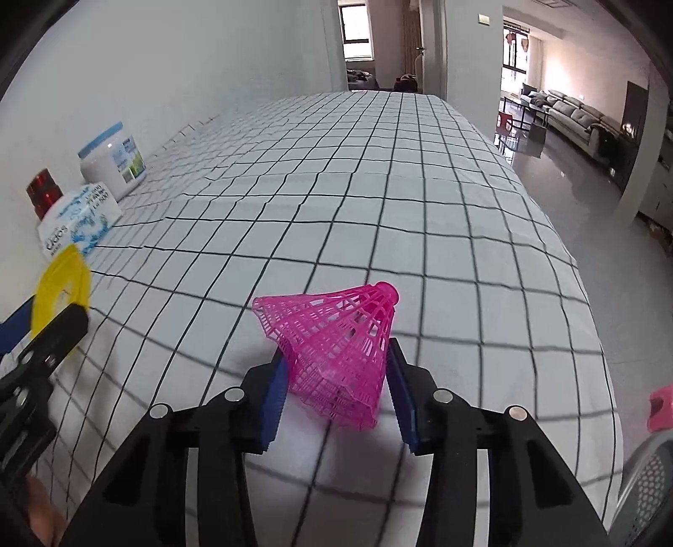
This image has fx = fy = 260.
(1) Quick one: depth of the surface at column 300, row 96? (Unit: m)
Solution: about 0.702 meters
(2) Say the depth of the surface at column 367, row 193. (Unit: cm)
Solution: about 24.2 centimeters
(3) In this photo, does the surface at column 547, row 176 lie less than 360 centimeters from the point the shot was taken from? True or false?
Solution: true
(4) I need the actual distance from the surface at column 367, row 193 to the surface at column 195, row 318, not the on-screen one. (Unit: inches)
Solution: about 7.5 inches
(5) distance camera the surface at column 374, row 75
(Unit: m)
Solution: about 3.825 meters
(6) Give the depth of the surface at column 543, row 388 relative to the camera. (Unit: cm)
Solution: about 10.9 centimeters
